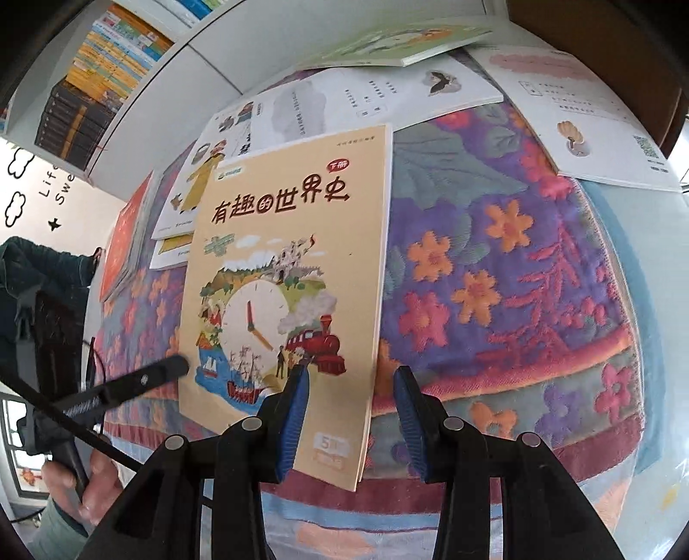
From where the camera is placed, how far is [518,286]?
0.352 feet

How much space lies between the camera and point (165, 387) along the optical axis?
200mm

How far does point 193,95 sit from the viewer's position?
0.305 metres

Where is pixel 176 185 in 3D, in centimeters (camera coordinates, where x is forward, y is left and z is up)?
(26.9, 21.9, 14.9)

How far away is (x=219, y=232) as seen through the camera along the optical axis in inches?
6.93

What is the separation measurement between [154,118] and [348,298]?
54.5 centimetres

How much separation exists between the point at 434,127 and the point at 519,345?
0.147 metres

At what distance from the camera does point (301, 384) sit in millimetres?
96

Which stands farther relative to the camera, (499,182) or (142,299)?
(142,299)

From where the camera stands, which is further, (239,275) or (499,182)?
(239,275)

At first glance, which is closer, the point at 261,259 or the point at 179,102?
the point at 261,259

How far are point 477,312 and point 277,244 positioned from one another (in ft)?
0.383

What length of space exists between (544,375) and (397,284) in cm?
8.6

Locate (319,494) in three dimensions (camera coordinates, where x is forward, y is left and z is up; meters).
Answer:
(0.122, 0.015, -0.110)

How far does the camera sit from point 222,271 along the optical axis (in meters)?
0.167

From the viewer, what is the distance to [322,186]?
0.497ft

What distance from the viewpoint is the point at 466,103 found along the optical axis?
0.141 meters

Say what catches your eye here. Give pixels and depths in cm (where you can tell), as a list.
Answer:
- green book (409, 38)
- tan book (293, 241): 15.0 cm
